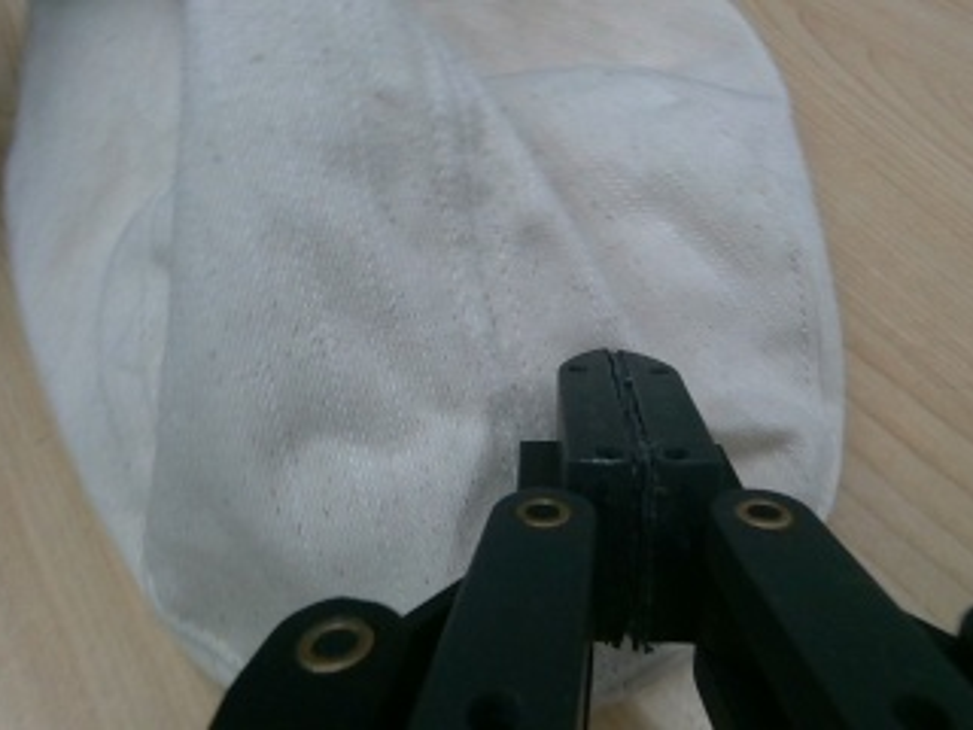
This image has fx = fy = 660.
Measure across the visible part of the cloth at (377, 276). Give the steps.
Physical span ≈ 20.0 cm
Edges: (38, 364), (801, 167)
Apparent span = √((801 - 38)² + (364 - 167)²) = 788 px
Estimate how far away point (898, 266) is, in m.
0.172
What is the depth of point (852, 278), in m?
0.170
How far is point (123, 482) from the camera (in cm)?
12.8
